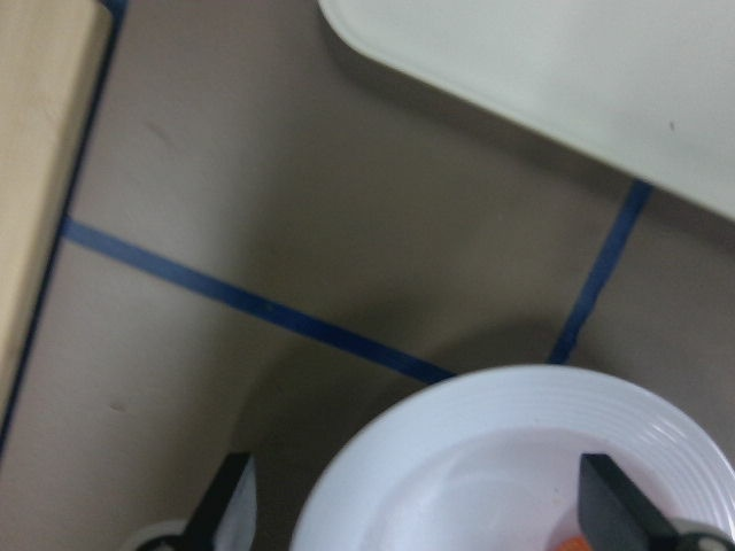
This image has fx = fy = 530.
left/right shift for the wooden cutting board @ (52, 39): 6.4 in left.
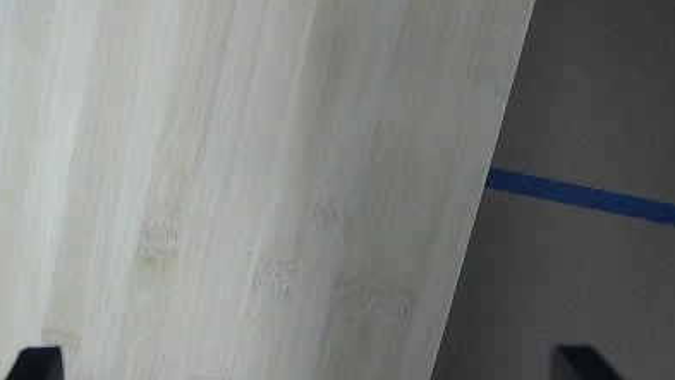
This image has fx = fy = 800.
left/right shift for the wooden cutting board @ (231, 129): 0.7 in left.
